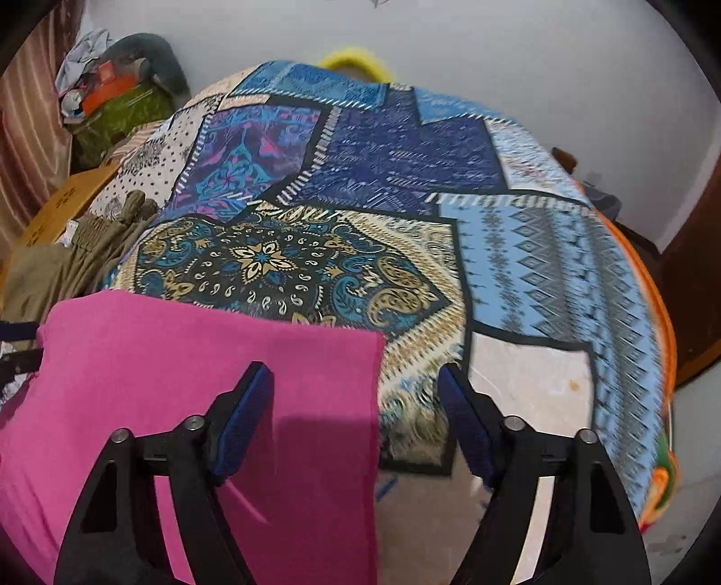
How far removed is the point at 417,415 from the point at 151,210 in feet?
1.103

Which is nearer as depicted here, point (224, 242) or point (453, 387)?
point (453, 387)

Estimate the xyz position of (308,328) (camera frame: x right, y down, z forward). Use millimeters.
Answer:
(-20, 13, 123)

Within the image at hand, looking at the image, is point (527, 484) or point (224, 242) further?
point (224, 242)

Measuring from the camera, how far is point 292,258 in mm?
156

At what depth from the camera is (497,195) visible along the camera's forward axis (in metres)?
0.209

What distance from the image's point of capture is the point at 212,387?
4.05 inches

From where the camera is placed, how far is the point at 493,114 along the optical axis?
271 mm

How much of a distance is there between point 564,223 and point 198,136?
477mm

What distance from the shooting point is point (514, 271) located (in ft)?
0.569

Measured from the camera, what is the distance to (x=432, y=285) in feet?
0.517

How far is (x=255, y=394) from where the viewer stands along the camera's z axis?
0.091 metres

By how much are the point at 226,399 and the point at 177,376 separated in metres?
0.042

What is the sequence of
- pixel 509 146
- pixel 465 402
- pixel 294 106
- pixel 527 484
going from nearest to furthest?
pixel 527 484 < pixel 465 402 < pixel 509 146 < pixel 294 106

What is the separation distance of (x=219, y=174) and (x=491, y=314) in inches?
13.29

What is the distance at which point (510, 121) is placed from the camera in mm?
264

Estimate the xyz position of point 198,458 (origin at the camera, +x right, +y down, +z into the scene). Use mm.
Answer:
(-41, 42, 56)
